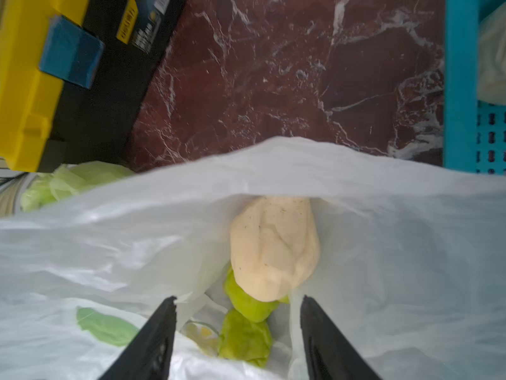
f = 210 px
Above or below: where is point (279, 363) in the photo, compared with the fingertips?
below
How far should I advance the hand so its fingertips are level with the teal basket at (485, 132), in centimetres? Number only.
12.8
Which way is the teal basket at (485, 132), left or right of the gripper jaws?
right
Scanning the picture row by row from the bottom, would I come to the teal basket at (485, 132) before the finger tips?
no
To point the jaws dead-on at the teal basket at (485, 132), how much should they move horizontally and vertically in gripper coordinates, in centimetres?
right 21.8, up 4.4
